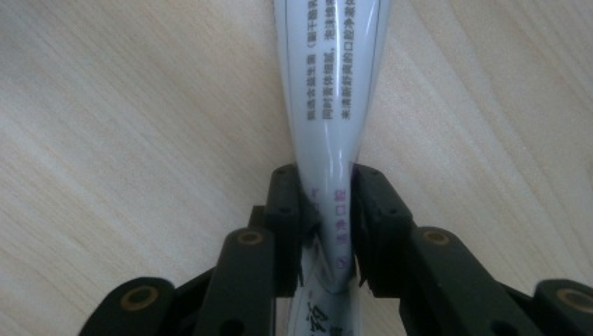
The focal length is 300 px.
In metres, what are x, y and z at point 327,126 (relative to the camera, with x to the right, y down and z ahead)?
(0.009, -0.011, 0.082)

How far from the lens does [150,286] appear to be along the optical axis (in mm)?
60

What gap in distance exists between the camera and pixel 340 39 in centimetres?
7.8

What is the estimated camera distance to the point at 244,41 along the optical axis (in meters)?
0.121

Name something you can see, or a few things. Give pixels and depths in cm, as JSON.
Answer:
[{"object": "light wooden table", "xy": [125, 125], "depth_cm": 12.5}, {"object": "white toothpaste tube", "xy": [334, 104], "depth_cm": 8.1}]

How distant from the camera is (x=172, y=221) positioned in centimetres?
13.6

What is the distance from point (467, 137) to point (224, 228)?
11.6 cm

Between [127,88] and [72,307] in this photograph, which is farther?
[72,307]

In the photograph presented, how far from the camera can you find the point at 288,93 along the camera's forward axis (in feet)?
0.283

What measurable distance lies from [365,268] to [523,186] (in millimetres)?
107

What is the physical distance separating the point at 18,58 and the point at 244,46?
8.7 cm

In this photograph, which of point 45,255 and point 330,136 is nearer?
point 330,136

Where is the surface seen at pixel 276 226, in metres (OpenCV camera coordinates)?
(-0.005, 0.014, 0.075)

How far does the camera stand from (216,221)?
0.137m

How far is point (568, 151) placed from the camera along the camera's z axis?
5.40 inches

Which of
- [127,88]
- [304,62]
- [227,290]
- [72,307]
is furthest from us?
[72,307]

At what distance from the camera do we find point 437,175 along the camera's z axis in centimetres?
13.7
